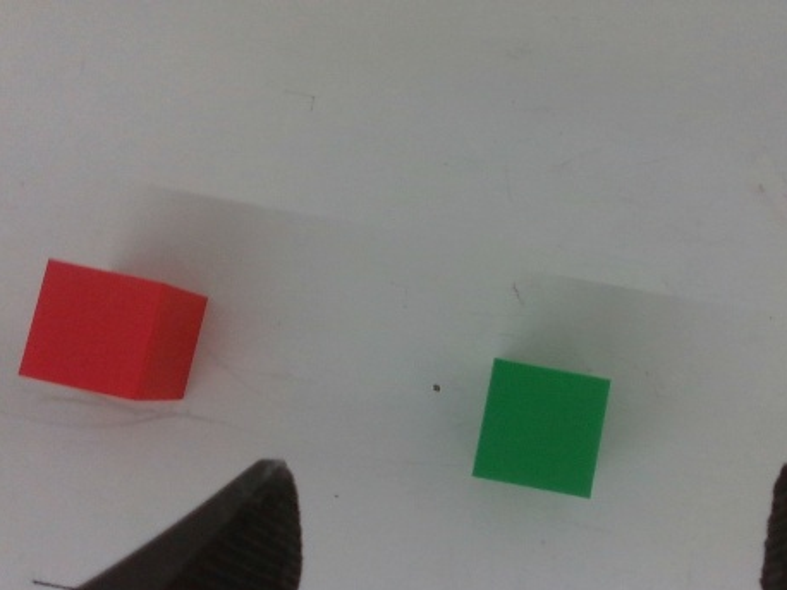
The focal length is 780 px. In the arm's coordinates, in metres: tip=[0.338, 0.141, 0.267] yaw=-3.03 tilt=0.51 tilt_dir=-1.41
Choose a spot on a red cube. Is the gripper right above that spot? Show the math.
Red cube: at (110, 343)
Going straight down, the gripper lands at: (521, 463)
Gap right in the picture ≈ -0.162 m
Gap up in the picture ≈ 0.045 m
Picture right, in the arm's axes = (cos(yaw), sin(yaw)) = (cos(-3.03), sin(-3.03)) = (-0.994, -0.111)
Picture up, in the arm's axes = (-sin(yaw), cos(yaw)) = (0.111, -0.994)
Move = gap right * picture right + gap up * picture up = -0.162 * (-0.994, -0.111) + 0.045 * (0.111, -0.994) = (0.166, -0.027) m
Target = tip + move = (0.338, 0.141) + (0.166, -0.027) = (0.504, 0.114) m
Length of the move = sqrt(0.166^2 + (-0.027)^2) = 0.168 m
Lined up (within 0.02 m)? 0.168 >= 0.02, so no
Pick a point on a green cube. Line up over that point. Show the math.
Green cube: at (547, 403)
Going straight down, the gripper lands at: (521, 463)
Gap right in the picture ≈ 0.011 m
Gap up in the picture ≈ 0.024 m
Picture right, in the arm's axes = (cos(yaw), sin(yaw)) = (cos(-3.03), sin(-3.03)) = (-0.994, -0.111)
Picture up, in the arm's axes = (-sin(yaw), cos(yaw)) = (0.111, -0.994)
Move = gap right * picture right + gap up * picture up = 0.011 * (-0.994, -0.111) + 0.024 * (0.111, -0.994) = (-0.008, -0.025) m
Target = tip + move = (0.338, 0.141) + (-0.008, -0.025) = (0.330, 0.116) m
Length of the move = sqrt((-0.008)^2 + (-0.025)^2) = 0.026 m
Already lined up (within 0.02 m)? 0.026 >= 0.02, so no
